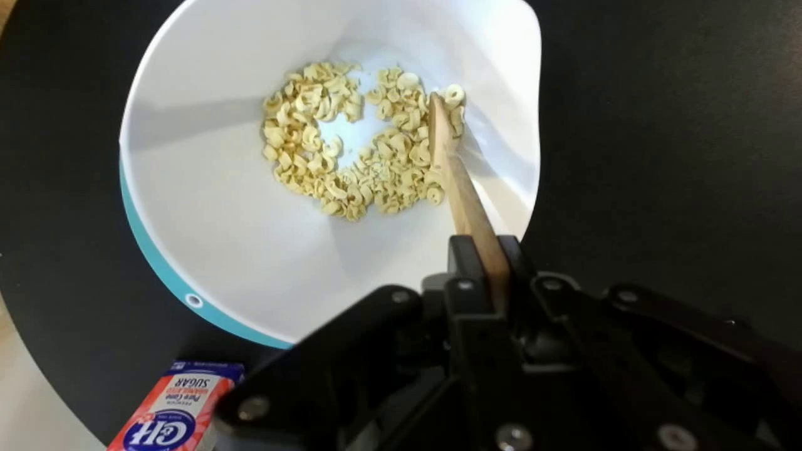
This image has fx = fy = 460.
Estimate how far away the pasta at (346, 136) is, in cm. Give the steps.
True size: about 15.3 cm
Edge pixels: (333, 64), (361, 217)
Size in pixels = sqrt((361 - 333)^2 + (217 - 64)^2) = 156 px
Distance from the camera = focal length * true size / size in pixels = 460 * 15.3 / 156 = 45.1 cm
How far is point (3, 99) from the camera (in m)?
0.488
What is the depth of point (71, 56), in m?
0.460
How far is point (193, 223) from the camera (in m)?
0.380
